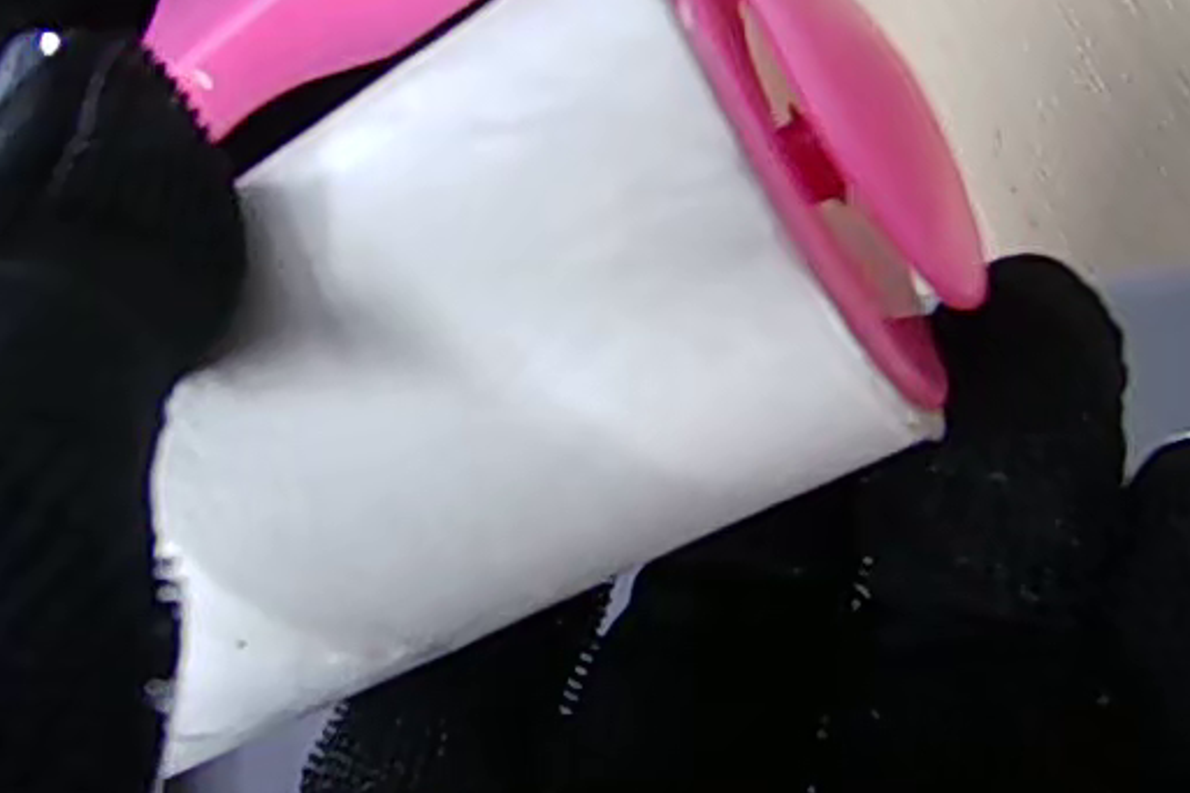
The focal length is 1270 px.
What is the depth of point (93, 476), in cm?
7.5
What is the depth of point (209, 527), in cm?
11.0
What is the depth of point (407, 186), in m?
0.10
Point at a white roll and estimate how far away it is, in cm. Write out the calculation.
Position in the image: (539, 379)
Edge pixels: (337, 112), (554, 599)
Size in pixels = √((554 − 337)² + (599 − 112)²) = 533 px
Real size ≈ 4.4 cm
Depth = focal length × real size ÷ size in pixels = 1270 × 4.4 ÷ 533 = 10.5 cm
